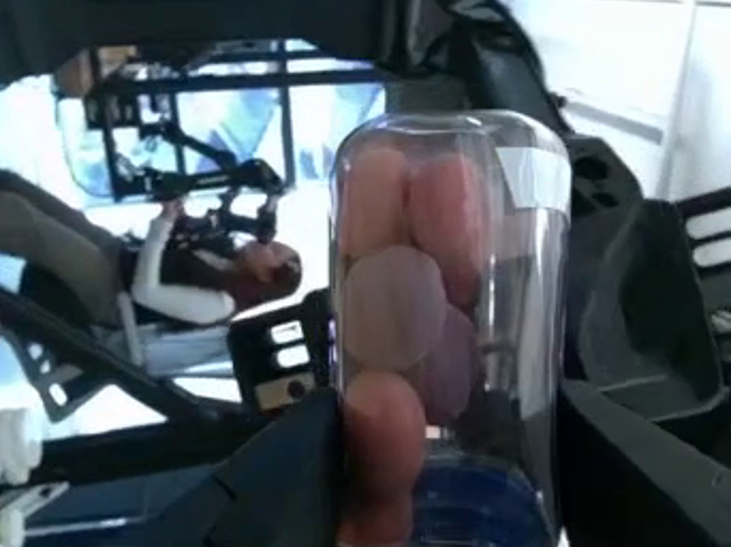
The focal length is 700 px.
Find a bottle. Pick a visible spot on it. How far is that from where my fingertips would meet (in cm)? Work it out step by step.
Where the fingertips would meet: at (441, 420), depth ≈ 11.0 cm
Bottle: at (452, 178), depth ≈ 8.9 cm
Forward = object depth − fingertip depth = 8.9 − 11.0 = -2.1 cm
Right of the fingertips ≈ 0.0 cm
Down from the fingertips ≈ -3.5 cm
Straight-line distance = √(forward² + right² + down²) = √((-2.1)² + 0.0² + (-3.5)²) = 4.1 cm
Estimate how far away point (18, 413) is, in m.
0.425
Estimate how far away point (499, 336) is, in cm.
9.0
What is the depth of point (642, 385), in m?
0.176
